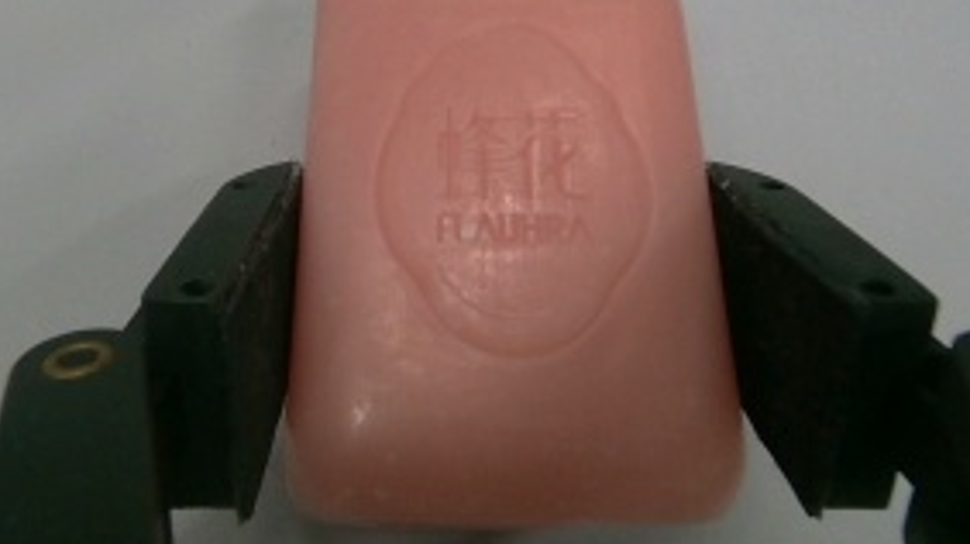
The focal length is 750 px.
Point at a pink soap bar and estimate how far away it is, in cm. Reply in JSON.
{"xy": [514, 397], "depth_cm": 7.4}
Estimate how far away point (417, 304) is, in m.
0.076
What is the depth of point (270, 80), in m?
0.128
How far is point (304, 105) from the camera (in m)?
0.126
